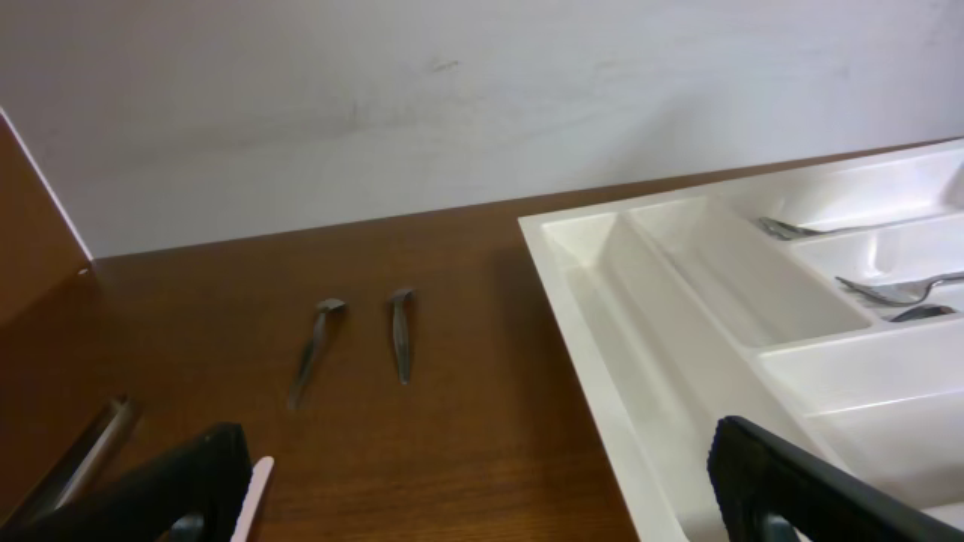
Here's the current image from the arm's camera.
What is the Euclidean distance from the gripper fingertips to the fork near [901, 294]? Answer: 40.6 cm
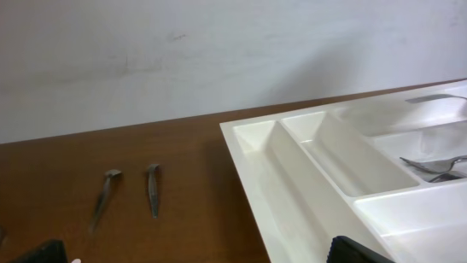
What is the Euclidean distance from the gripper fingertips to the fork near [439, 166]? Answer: 40.8 cm
